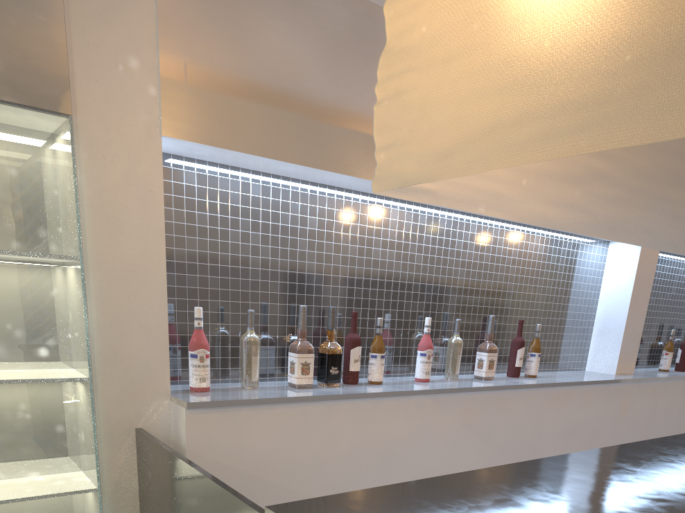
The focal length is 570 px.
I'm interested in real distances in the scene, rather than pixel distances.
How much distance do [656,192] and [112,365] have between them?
103 centimetres

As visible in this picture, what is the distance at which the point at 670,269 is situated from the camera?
8.43ft

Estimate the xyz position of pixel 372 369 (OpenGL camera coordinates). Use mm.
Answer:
(80, -281, -1511)

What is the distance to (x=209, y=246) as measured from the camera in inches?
54.2

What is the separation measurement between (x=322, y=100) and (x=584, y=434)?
136 cm

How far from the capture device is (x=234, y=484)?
45.3 inches

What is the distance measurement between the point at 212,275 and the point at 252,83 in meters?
0.38

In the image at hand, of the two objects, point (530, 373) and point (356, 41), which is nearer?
point (356, 41)

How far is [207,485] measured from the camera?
0.82 m

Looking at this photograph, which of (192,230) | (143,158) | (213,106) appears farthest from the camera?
(192,230)

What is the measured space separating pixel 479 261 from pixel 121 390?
1.18m

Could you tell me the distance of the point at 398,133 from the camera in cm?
71

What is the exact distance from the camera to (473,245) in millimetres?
1871

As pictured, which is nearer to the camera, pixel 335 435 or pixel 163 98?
pixel 163 98

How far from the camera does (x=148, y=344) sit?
1.16 metres

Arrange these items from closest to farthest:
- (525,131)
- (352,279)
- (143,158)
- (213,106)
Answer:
1. (525,131)
2. (143,158)
3. (213,106)
4. (352,279)

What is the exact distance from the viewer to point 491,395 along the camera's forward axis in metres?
1.63

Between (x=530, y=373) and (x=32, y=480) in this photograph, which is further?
(x=530, y=373)

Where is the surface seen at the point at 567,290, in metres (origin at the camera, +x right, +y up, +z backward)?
(0.81, -0.12, -2.16)

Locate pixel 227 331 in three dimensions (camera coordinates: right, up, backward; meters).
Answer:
(-0.27, -0.17, -1.39)

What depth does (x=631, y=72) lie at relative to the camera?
50 centimetres

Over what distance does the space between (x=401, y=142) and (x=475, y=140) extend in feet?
0.36

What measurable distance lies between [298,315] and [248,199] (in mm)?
284
